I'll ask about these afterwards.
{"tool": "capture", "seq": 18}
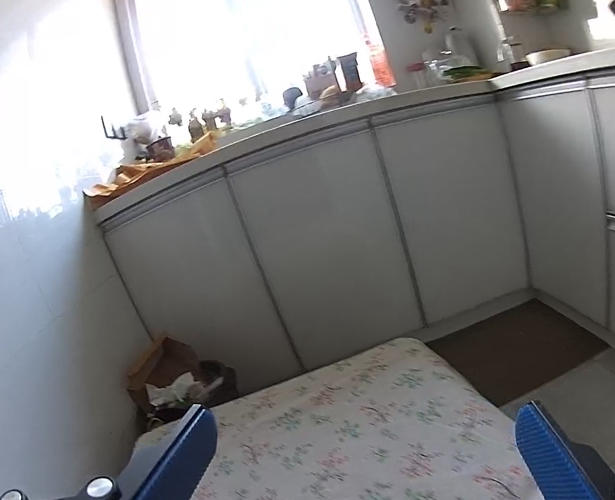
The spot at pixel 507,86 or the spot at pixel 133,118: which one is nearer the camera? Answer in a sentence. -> The spot at pixel 507,86 is closer to the camera.
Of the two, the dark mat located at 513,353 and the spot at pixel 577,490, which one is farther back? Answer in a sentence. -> The dark mat located at 513,353 lies farther out.
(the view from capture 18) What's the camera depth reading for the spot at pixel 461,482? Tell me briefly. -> Looks like 32.3 cm.
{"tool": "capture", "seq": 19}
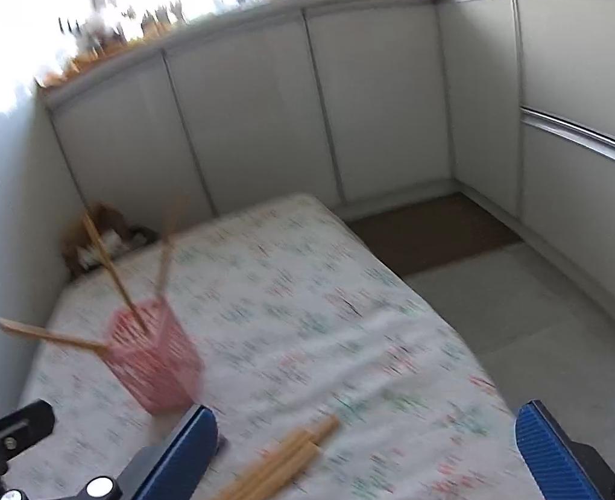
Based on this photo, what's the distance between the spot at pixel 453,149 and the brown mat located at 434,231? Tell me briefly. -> Estimated: 30.8 cm.
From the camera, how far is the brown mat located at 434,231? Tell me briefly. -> Looks like 110.3 cm.
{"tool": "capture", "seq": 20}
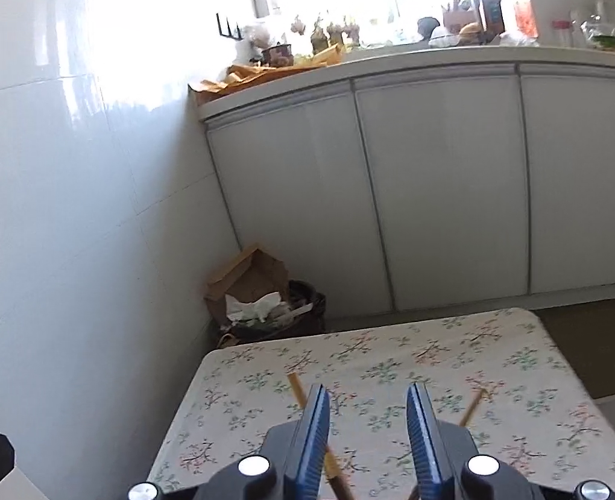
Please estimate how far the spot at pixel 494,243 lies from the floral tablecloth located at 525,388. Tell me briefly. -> About 57.7 cm apart.
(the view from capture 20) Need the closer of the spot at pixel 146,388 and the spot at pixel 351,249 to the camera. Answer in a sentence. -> I'd say the spot at pixel 146,388.
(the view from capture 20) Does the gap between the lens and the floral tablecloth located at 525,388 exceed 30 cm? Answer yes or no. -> yes
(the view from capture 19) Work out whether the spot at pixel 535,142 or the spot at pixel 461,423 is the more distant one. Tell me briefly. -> The spot at pixel 535,142, I'd say.
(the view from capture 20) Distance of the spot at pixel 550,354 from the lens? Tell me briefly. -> Around 41.9 cm.
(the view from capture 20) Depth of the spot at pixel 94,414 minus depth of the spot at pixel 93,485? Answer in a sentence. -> It's 6.1 cm farther away.
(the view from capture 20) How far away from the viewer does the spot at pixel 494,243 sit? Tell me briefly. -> Depth: 88.5 cm.
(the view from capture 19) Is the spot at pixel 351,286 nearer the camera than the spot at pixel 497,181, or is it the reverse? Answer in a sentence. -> The spot at pixel 351,286 is the nearer one.
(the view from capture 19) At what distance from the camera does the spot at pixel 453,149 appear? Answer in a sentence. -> That's 116.3 cm.
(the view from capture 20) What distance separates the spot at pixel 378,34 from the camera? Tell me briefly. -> Depth: 126.3 cm.
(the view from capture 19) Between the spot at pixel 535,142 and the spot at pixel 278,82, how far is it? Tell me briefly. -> Close to 69.6 cm.
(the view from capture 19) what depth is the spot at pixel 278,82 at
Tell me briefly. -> 98.7 cm from the camera.
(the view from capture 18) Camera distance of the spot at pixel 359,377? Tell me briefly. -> Maybe 57.9 cm.
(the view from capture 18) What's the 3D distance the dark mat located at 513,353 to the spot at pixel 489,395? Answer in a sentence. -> My estimate is 19.3 cm.
